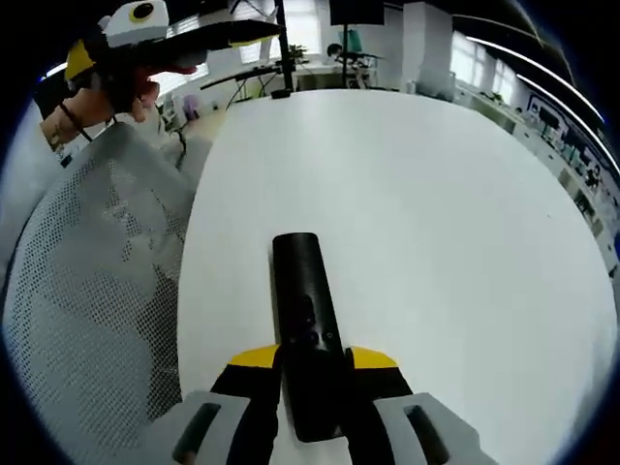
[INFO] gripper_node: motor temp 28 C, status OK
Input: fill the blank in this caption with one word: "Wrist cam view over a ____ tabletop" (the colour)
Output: White
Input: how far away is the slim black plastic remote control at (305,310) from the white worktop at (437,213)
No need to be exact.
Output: 19 cm.
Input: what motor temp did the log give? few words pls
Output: 28 C
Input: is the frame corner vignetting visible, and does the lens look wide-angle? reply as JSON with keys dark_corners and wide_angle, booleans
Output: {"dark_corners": true, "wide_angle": true}
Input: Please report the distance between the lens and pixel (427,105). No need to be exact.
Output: 48 cm.
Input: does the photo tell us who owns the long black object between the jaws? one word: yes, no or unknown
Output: Unknown
